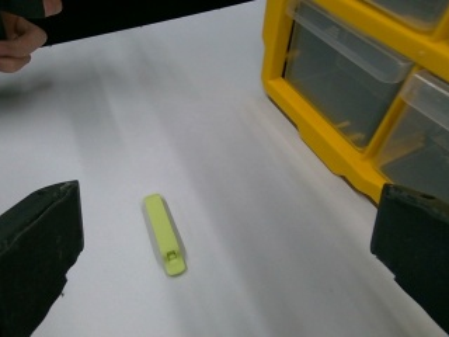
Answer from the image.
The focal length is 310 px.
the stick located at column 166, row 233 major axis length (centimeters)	6
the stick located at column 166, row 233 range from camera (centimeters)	22
